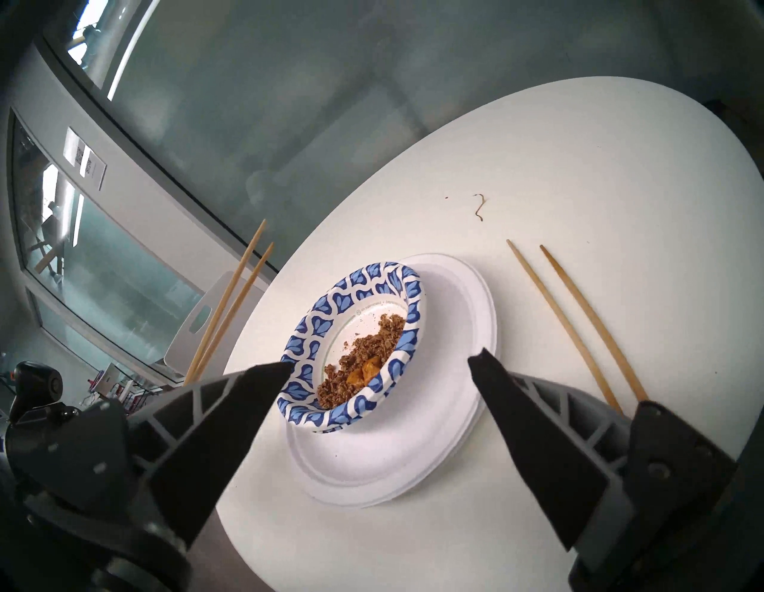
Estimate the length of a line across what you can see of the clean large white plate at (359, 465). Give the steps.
Physical size ≈ 21.7 cm
Edge pixels: (322, 501), (483, 279)
Size in the image = √((483 − 322)² + (501 − 279)²) = 274 px
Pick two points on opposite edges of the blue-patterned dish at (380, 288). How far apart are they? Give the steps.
Physical size ≈ 16.9 cm
Edge pixels: (296, 425), (407, 266)
Size in the image = √((407 − 296)² + (425 − 266)²) = 194 px
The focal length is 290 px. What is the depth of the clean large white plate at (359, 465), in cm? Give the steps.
Depth = focal length × physical size / size in the image = 290 × 21.7 / 274 = 23.0 cm
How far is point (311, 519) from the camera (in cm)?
22.7
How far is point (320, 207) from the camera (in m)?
1.114
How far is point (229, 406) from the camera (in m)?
0.078
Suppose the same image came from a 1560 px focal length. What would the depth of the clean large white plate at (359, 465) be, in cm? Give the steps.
Depth = focal length × physical size / size in the image = 1560 × 21.7 / 274 = 123.5 cm
